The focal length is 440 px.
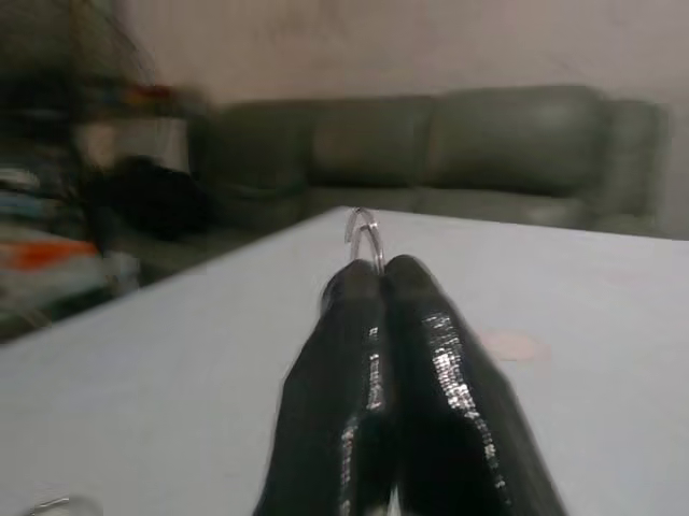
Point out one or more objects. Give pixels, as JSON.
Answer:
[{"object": "hook", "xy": [365, 230]}]

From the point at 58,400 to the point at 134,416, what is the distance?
6.5 cm

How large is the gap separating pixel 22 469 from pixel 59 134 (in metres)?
0.83

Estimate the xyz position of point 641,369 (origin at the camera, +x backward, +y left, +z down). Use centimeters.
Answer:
(-32.9, -22.5, 8.7)

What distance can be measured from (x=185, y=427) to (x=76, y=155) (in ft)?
2.96

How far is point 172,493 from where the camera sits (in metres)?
0.23

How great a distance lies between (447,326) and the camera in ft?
0.22

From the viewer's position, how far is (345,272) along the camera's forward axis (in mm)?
93

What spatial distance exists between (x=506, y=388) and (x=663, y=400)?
12.19 inches

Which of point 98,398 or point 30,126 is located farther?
point 30,126

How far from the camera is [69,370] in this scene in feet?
1.15

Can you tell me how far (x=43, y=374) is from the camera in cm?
34.5

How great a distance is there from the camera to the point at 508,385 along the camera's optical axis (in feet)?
0.22

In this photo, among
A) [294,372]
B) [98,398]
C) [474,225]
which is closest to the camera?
[294,372]

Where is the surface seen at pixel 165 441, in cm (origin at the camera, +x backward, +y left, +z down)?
(-27.3, 11.2, 11.7)

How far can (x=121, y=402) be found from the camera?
31.0 cm

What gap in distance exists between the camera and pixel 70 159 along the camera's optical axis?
97.9 cm
